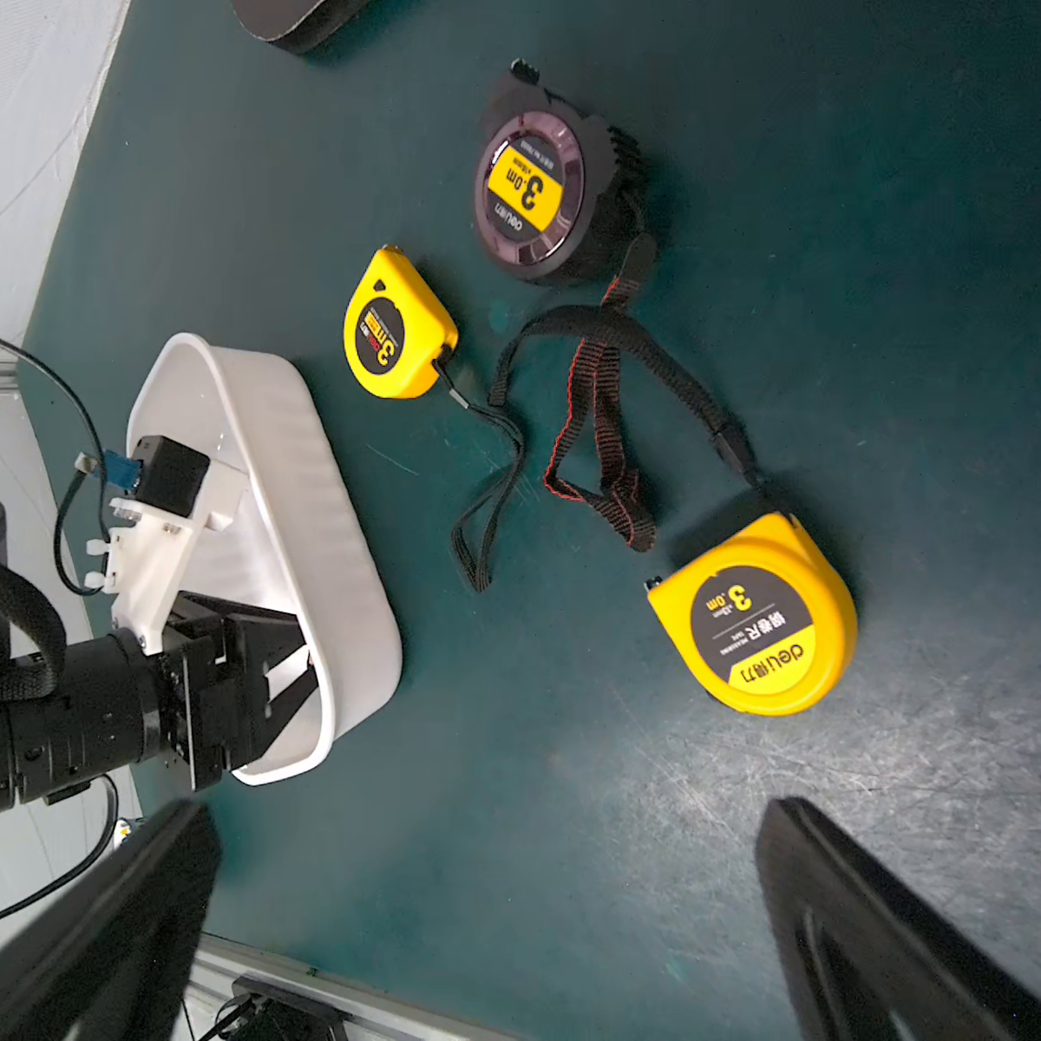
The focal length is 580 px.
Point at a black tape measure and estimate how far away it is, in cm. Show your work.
Pixel: (562, 171)
Edges: (485, 146), (627, 245)
Size in the image = sqrt((627 - 485)^2 + (245 - 146)^2) = 173 px
True size: about 6.4 cm
Distance from the camera = focal length * true size / size in the image = 580 * 6.4 / 173 = 21.5 cm
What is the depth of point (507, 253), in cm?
22.2
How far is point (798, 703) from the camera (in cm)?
18.6
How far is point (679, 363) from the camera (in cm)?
21.9
